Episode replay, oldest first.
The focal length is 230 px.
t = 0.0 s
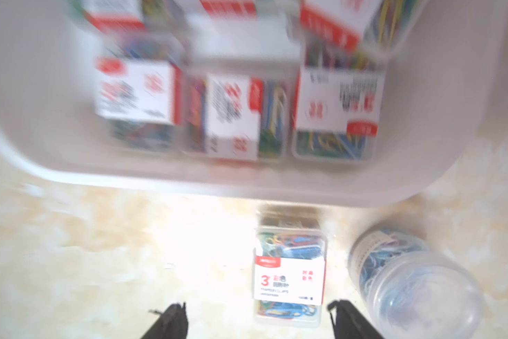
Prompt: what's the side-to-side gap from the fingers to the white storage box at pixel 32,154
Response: 4.8 inches left

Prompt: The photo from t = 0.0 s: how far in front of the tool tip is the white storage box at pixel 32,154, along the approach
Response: 2.2 inches

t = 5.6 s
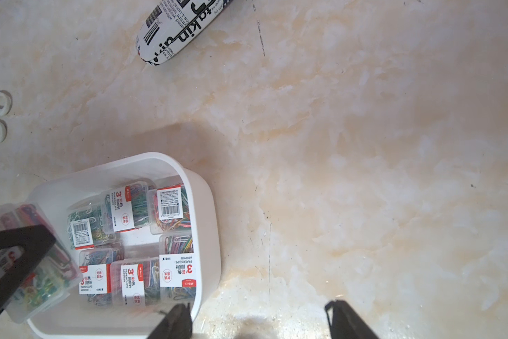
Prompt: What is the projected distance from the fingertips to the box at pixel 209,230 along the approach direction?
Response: 5.1 inches

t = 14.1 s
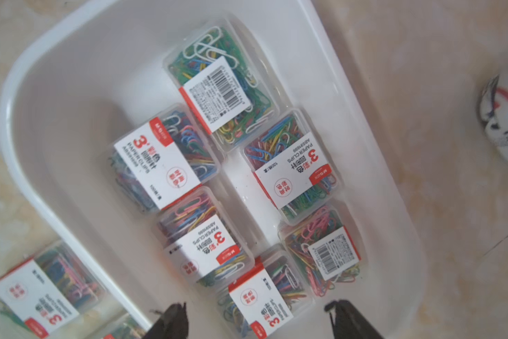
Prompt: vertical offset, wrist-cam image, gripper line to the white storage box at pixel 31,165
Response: 1.8 inches up

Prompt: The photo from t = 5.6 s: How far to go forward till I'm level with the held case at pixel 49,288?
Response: 2.2 inches

